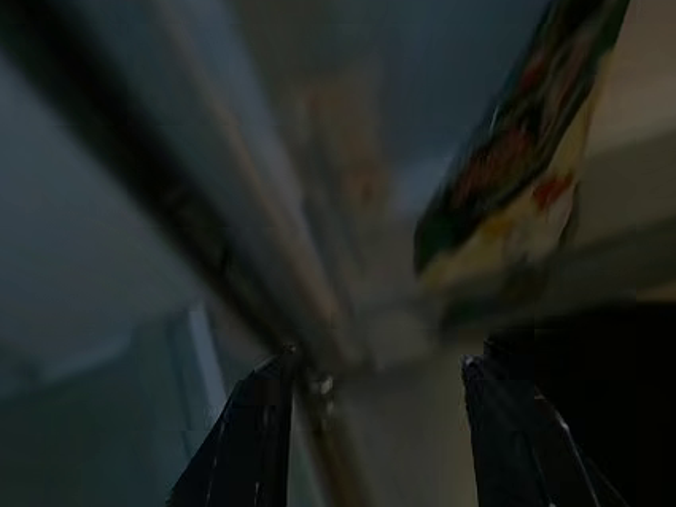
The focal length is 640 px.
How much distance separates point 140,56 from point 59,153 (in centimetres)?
5.7

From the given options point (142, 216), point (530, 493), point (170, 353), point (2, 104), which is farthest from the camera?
point (170, 353)

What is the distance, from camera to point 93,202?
28.5 centimetres

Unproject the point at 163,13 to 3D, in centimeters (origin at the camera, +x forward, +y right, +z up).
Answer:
(21.3, -5.7, 7.8)

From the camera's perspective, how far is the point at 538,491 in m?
0.073

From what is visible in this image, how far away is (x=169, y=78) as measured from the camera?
24.0cm

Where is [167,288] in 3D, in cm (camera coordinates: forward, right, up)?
(37.4, -10.0, -2.1)

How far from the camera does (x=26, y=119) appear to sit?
0.232 metres

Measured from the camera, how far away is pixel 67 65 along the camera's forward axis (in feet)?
0.728

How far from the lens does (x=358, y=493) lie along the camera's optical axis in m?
0.674

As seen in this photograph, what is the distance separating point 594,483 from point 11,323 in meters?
0.346

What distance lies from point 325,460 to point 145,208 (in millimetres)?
454

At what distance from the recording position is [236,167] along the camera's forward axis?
302 mm

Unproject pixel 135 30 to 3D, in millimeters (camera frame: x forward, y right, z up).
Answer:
(217, -67, 74)

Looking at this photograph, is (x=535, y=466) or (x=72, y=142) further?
(x=72, y=142)

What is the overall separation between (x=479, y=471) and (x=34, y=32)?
19.5cm

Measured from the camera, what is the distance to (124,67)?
0.755 feet

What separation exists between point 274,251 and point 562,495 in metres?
0.315

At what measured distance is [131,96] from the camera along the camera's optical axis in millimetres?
246

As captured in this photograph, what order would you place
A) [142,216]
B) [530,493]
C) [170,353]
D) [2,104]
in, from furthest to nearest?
1. [170,353]
2. [142,216]
3. [2,104]
4. [530,493]

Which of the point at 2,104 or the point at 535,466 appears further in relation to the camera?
the point at 2,104

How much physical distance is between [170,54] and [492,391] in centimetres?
18.4

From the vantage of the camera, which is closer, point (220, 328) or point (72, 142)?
point (72, 142)
